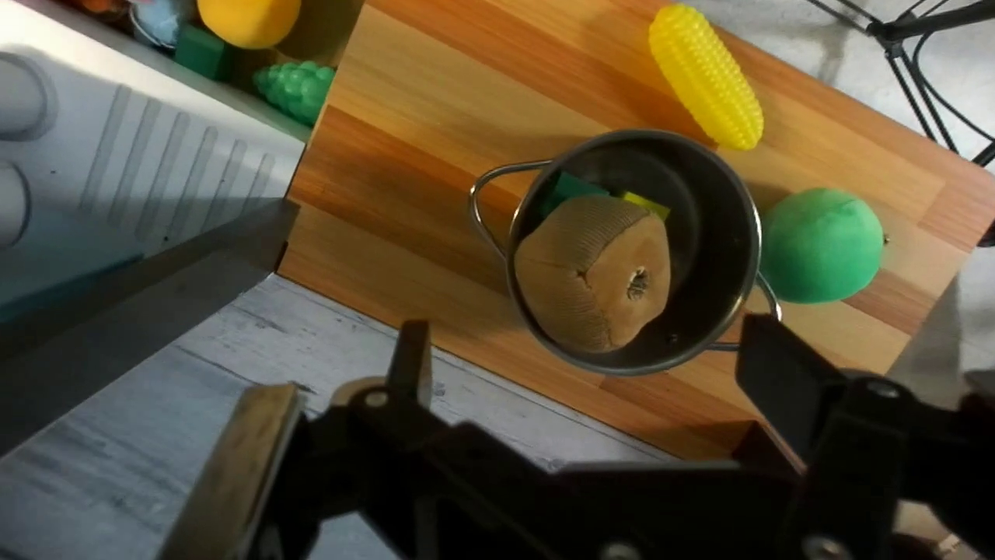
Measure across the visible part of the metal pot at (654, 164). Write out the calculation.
Real size ~ 13.3 cm
Edges: (510, 292), (757, 214)
Size in pixels = sqrt((757 - 510)**2 + (292 - 214)**2) = 259 px
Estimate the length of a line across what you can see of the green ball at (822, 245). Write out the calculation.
Real size ~ 6.4 cm
Edges: (822, 188), (822, 302)
Size in pixels = 302 - 188 = 114 px
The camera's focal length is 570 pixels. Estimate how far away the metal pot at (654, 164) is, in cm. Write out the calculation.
Depth = focal length * real size / size in pixels = 570 * 13.3 / 259 = 29.3 cm
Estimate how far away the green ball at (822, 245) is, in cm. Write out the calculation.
Depth = focal length * real size / size in pixels = 570 * 6.4 / 114 = 32.0 cm
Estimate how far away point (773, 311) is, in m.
0.36
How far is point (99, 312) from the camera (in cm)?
19.1
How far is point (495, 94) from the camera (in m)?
0.35
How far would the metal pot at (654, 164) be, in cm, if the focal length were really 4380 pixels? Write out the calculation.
Depth = focal length * real size / size in pixels = 4380 * 13.3 / 259 = 224.9 cm
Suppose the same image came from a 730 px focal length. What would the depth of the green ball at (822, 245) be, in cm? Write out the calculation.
Depth = focal length * real size / size in pixels = 730 * 6.4 / 114 = 41.0 cm
